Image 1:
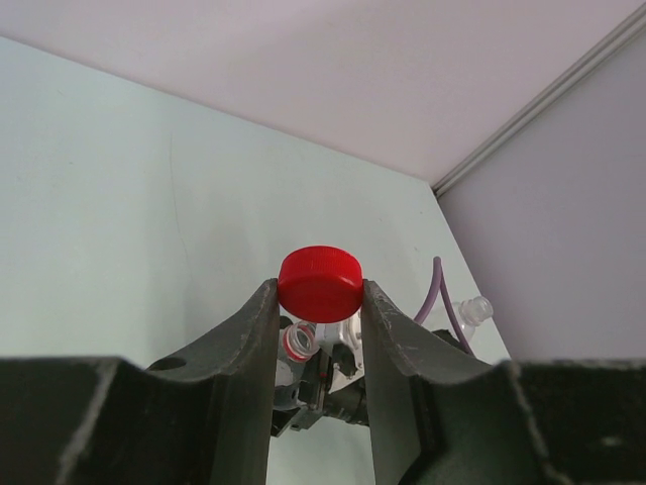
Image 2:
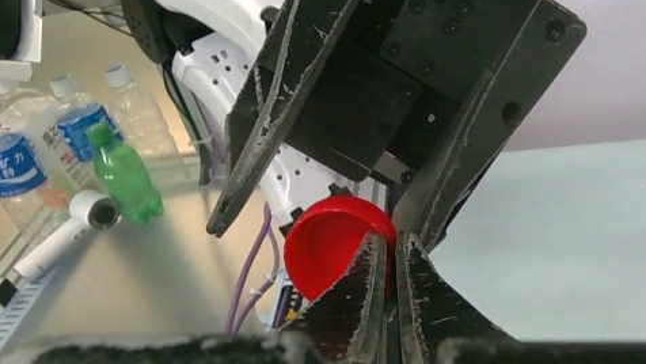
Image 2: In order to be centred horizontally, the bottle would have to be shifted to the right.
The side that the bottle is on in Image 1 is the right.
